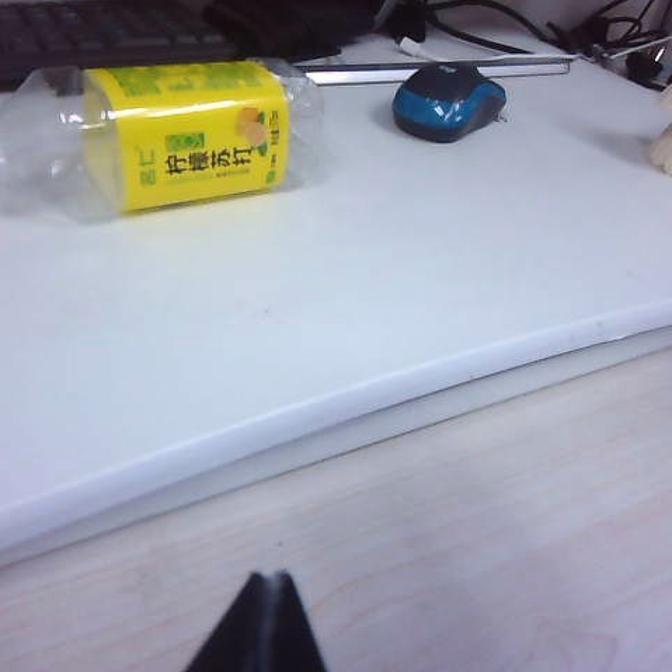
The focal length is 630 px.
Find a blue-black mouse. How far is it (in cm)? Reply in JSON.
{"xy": [446, 100], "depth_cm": 40.7}
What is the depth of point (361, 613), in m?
0.229
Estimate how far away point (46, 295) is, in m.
0.255
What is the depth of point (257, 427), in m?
0.217
